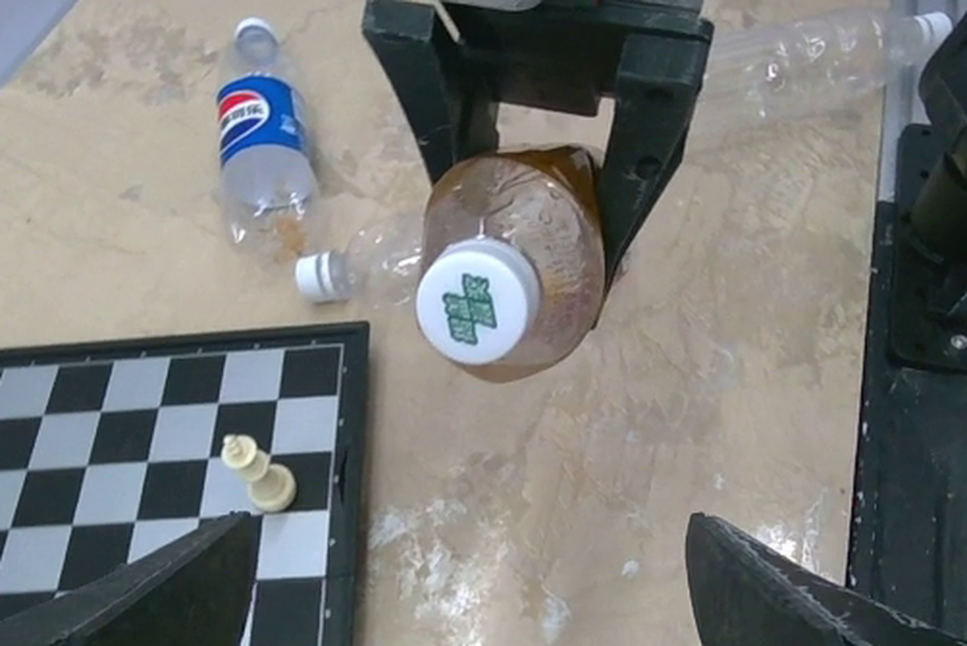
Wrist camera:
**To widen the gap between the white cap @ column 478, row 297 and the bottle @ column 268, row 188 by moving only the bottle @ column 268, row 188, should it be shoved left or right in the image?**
left

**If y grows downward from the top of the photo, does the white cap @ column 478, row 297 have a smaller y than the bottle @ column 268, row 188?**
no

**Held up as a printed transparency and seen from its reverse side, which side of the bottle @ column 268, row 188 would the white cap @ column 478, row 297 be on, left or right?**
left

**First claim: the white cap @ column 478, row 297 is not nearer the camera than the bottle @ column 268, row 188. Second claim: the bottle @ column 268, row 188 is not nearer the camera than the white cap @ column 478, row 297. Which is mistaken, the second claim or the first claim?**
the first claim

